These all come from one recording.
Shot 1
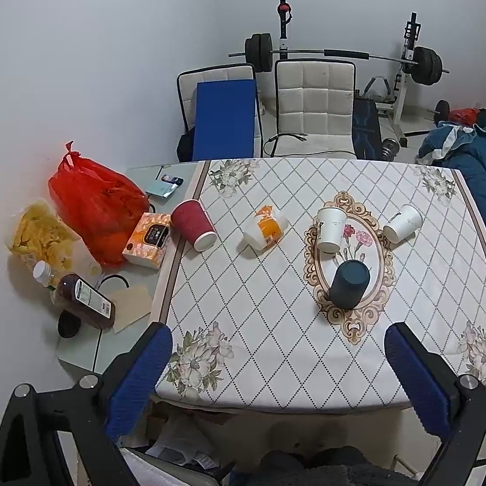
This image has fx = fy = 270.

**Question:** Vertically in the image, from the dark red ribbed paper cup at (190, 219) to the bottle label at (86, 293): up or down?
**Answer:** down

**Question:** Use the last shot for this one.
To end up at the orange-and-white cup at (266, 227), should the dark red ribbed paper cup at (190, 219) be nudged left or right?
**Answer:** right

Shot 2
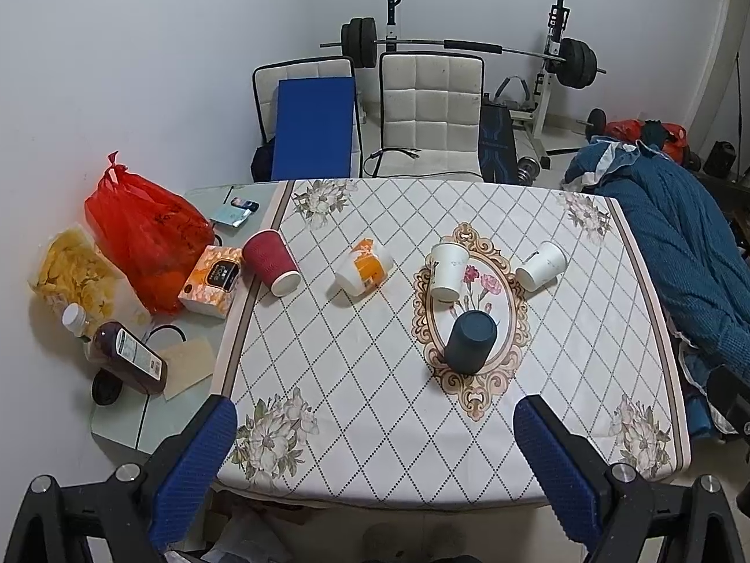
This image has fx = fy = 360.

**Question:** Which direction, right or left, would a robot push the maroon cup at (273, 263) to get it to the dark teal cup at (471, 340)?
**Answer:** right

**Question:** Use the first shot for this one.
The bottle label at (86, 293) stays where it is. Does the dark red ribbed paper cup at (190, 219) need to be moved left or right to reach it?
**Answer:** left

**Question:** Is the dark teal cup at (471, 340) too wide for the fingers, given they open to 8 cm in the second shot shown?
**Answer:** no

